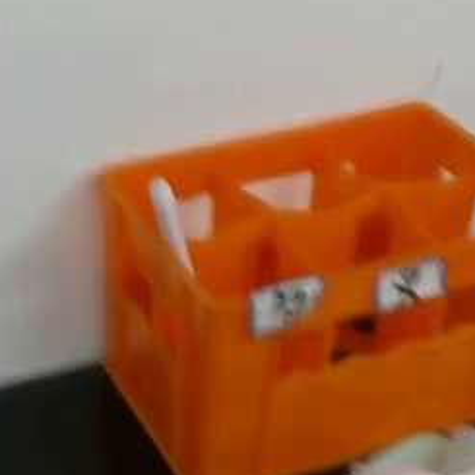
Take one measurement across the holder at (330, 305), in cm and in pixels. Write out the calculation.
Physical size ≈ 18.1 cm
Opposite edges: (306, 126), (373, 453)
Apparent size = √((373 − 306)² + (453 − 126)²) = 334 px
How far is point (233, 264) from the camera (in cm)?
59.2
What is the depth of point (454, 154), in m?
0.640
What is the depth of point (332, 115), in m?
0.646
